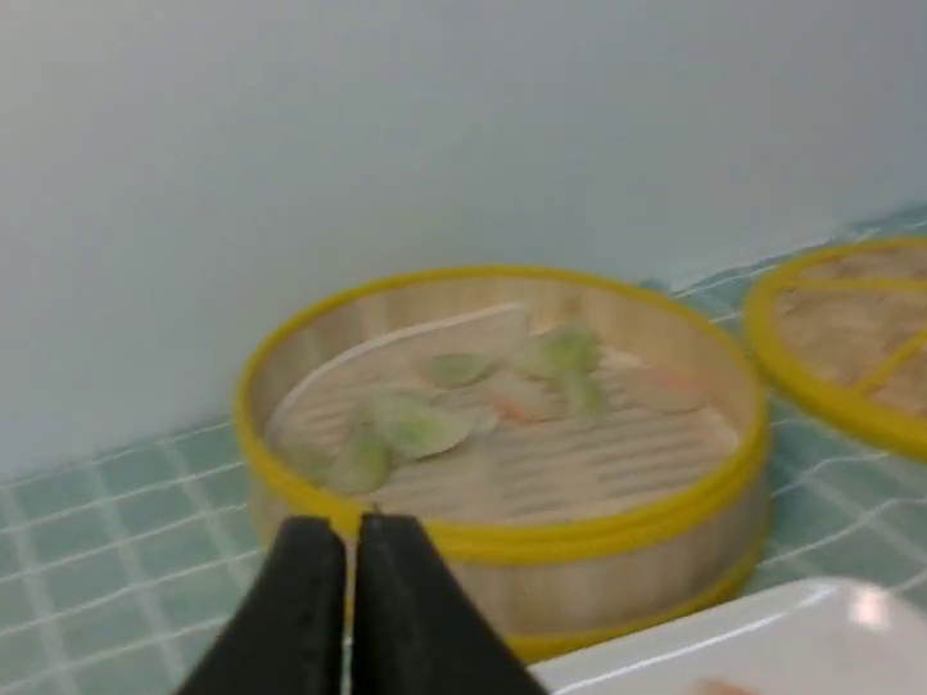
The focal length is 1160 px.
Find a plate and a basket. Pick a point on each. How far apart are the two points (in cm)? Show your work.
Plate: at (828, 646), depth ≈ 47.7 cm
Basket: at (634, 546), depth ≈ 47.0 cm
Difference in the image plane ≈ 9.1 cm
Depth difference = 47.7 - 47.0 = 0.7 cm
Total distance = √(difference in the image plane² + depth difference²) = √(9.1² + 0.7²) = 9.1 cm
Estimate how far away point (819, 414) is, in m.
0.638
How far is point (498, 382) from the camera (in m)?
0.628
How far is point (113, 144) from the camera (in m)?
0.597
